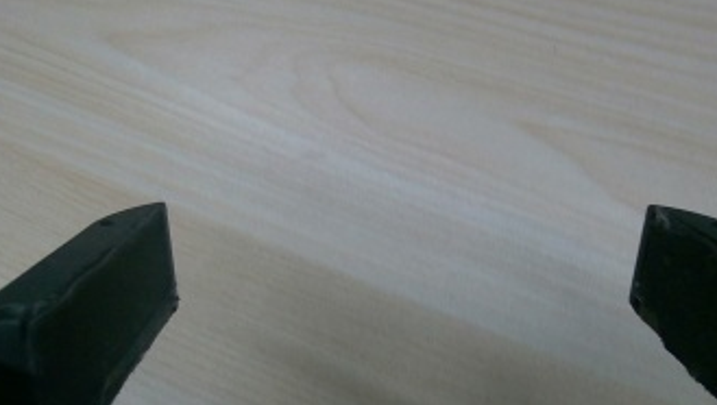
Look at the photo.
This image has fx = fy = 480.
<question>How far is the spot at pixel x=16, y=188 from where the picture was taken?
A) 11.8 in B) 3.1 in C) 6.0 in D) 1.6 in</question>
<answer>C</answer>
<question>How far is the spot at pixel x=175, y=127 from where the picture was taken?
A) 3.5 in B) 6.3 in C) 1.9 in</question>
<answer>B</answer>
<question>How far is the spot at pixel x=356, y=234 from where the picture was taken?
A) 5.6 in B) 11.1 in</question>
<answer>A</answer>
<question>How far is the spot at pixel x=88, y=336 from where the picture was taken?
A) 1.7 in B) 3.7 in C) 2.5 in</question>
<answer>C</answer>
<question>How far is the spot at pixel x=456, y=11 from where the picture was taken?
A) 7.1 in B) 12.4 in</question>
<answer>A</answer>
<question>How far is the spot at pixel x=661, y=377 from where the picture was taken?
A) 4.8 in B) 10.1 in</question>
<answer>A</answer>
